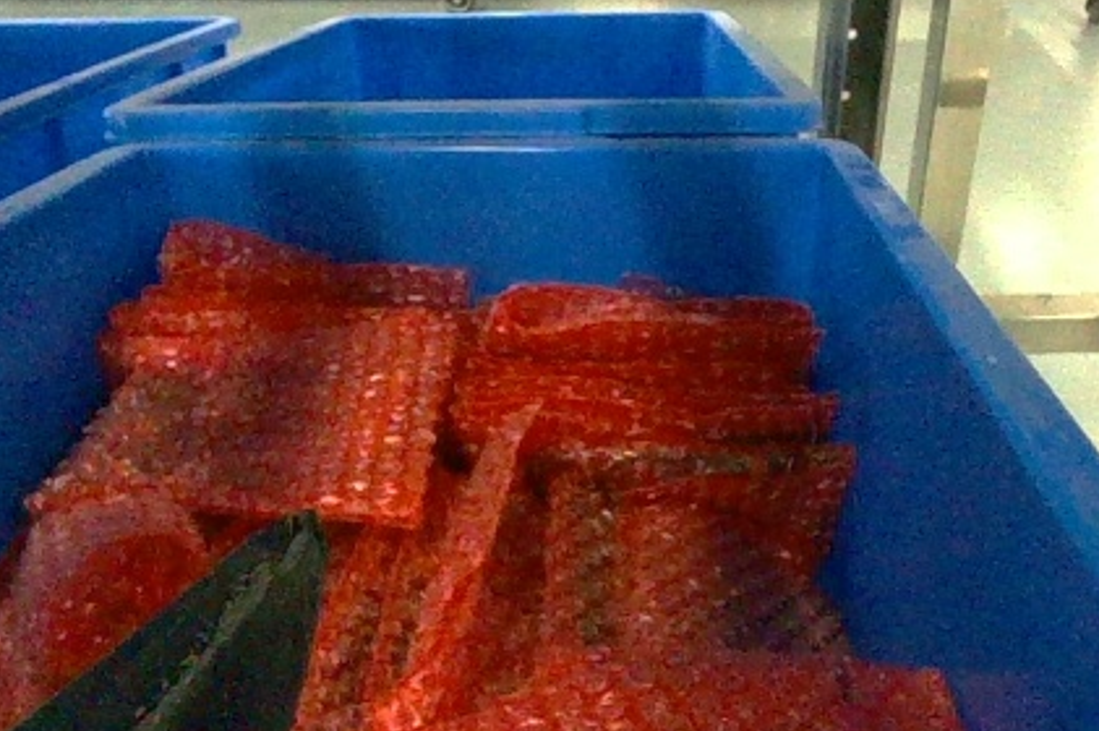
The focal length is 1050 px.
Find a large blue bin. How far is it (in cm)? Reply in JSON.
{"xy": [680, 74], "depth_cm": 94.3}
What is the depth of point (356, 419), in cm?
37.5
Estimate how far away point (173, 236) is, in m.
0.453
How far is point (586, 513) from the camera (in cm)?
36.7
